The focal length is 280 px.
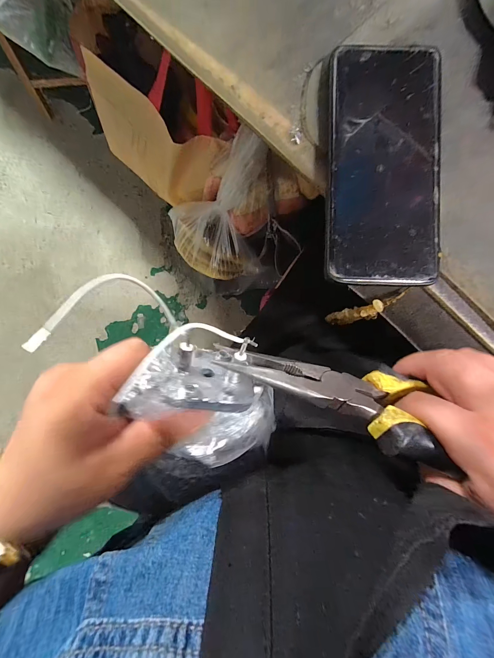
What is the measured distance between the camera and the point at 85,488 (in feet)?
0.445

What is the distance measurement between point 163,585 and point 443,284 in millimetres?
240

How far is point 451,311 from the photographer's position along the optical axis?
20.6 cm

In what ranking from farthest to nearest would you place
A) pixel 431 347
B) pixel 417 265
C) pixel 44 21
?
pixel 44 21 > pixel 431 347 > pixel 417 265

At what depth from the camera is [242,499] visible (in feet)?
0.475

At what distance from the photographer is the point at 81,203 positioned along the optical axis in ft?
3.330

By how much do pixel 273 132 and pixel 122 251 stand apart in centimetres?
93.2

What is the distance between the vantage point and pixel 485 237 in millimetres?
206

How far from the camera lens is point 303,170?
0.686 feet

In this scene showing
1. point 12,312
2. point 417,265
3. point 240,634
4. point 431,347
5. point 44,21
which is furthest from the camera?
point 12,312

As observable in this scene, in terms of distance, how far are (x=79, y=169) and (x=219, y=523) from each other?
1.254 metres

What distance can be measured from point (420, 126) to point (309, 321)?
0.213 meters

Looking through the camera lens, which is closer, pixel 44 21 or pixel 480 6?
pixel 480 6

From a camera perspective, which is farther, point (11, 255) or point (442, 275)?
point (11, 255)

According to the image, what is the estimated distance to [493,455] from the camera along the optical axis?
123 millimetres

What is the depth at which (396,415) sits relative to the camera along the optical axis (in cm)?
15.1

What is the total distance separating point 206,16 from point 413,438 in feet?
1.051

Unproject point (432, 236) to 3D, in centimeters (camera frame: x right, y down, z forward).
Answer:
(12.6, -6.3, 19.1)

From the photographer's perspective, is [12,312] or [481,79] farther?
[12,312]

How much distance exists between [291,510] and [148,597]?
0.225 feet

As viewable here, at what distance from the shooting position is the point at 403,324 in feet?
0.769

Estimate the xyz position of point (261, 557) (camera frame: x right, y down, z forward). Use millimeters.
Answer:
(6, 96, 119)

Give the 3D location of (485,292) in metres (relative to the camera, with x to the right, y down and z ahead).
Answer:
(0.171, -0.026, 0.202)
